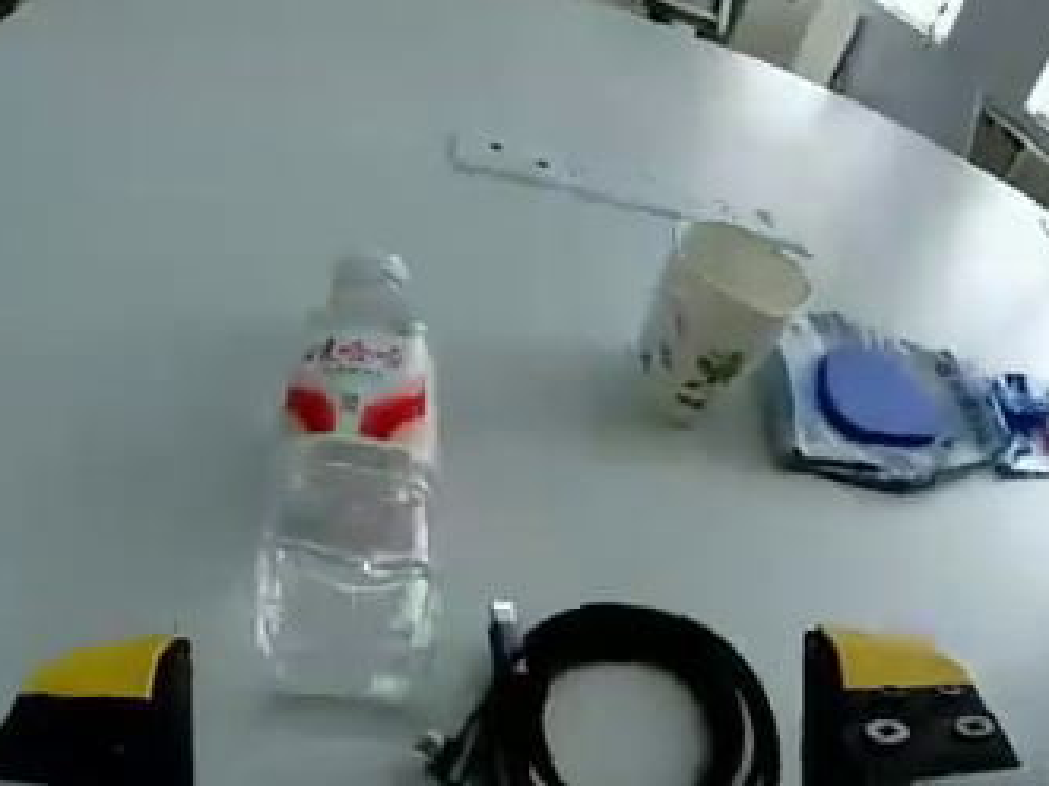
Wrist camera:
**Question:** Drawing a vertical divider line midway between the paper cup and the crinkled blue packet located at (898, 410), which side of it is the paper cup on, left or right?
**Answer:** Left

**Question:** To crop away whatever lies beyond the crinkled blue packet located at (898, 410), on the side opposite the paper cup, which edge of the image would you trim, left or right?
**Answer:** Right

